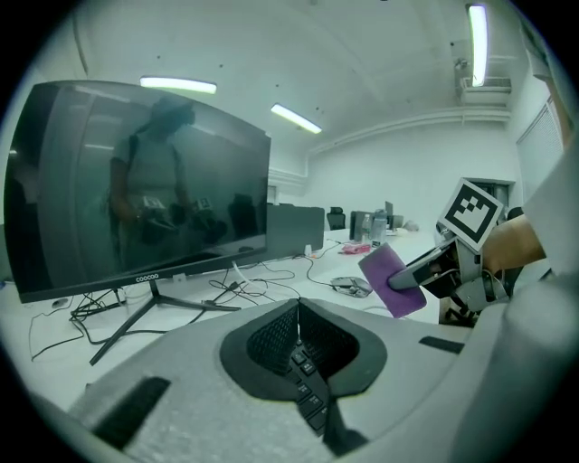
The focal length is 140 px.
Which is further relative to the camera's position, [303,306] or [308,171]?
[308,171]

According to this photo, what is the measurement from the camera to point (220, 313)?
25.5 cm

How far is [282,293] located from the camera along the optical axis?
35.6 centimetres

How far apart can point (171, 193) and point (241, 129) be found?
22.5 centimetres

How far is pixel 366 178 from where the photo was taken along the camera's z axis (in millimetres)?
2729

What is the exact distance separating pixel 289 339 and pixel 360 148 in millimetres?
3666

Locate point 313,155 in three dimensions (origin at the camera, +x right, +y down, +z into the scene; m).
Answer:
(0.566, -2.179, 3.668)

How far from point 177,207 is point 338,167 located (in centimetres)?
359.9

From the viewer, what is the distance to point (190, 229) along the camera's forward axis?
0.237 m

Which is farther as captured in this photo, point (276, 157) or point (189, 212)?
point (276, 157)

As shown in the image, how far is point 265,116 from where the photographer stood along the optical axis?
8.344 ft

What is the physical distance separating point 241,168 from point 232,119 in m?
0.127

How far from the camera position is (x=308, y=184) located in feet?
12.662

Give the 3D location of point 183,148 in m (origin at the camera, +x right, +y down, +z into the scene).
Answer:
(-0.213, -0.159, 0.197)

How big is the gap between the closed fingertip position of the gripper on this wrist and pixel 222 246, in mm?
260

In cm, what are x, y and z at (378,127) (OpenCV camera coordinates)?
(181.5, -221.4, 224.6)

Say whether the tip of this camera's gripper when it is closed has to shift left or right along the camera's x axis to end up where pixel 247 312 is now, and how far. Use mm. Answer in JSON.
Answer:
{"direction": "left", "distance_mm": 38}

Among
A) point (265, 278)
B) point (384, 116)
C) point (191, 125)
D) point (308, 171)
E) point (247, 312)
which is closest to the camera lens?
point (247, 312)

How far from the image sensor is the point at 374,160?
2.562 meters

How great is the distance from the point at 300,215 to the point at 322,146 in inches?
140.41

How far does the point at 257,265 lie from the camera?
0.546 meters

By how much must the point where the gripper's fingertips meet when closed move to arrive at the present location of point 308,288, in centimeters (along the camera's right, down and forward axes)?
(3.3, 11.7, 27.2)

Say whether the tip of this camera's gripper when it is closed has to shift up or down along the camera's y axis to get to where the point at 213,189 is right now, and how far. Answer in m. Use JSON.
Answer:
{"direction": "up", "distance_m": 0.144}

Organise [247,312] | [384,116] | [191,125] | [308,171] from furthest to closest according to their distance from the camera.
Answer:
[308,171] → [384,116] → [191,125] → [247,312]

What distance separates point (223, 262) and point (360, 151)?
3.554 metres

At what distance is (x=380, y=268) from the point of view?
0.204 metres

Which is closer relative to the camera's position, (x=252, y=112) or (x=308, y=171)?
(x=252, y=112)
